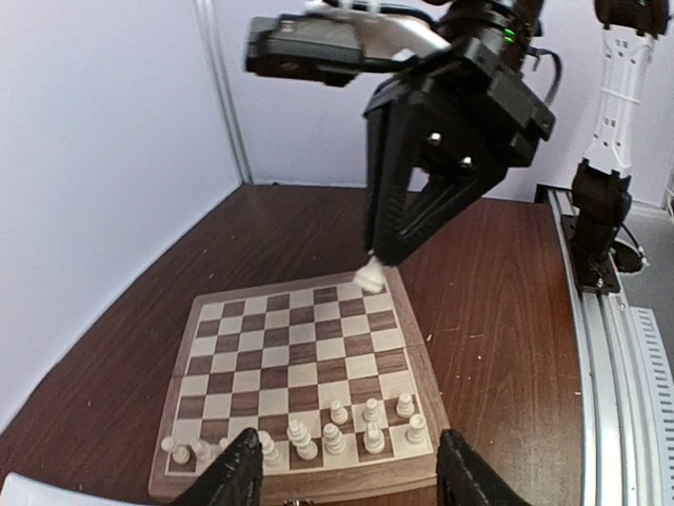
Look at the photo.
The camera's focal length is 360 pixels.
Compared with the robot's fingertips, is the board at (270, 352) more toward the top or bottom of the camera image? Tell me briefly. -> The board at (270, 352) is closer to the top edge than the robot's fingertips.
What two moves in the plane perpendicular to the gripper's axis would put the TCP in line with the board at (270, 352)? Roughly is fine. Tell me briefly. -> Move 4 in to the left and 6 in down.
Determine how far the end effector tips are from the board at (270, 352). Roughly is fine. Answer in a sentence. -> The Euclidean distance from the gripper fingertips to the board at (270, 352) is 12 in.
